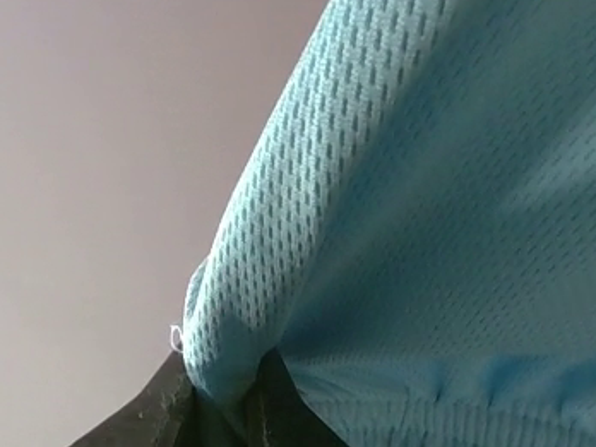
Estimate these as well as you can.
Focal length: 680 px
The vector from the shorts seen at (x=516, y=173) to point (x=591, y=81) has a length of 2.2 centimeters.
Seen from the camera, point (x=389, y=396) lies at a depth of 16.0 centimeters.
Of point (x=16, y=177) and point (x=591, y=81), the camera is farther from point (x=16, y=177).
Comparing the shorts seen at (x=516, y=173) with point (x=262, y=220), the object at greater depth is the shorts seen at (x=516, y=173).
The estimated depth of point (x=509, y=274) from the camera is 14.9 centimeters.
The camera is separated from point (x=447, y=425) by 16.2 centimeters.
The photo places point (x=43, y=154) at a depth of 71.3 centimeters.
